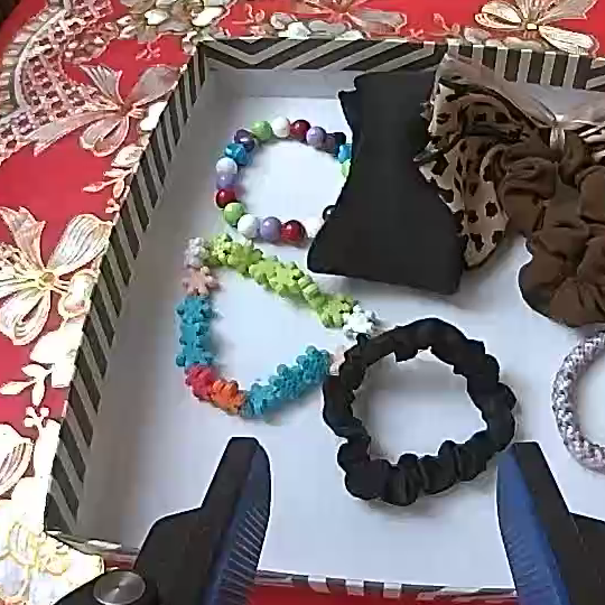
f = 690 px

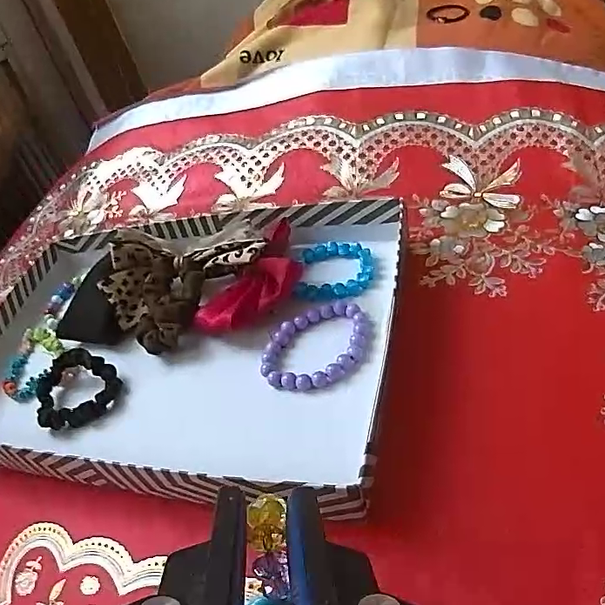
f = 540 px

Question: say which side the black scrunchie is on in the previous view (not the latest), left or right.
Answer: right

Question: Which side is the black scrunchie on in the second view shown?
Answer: left

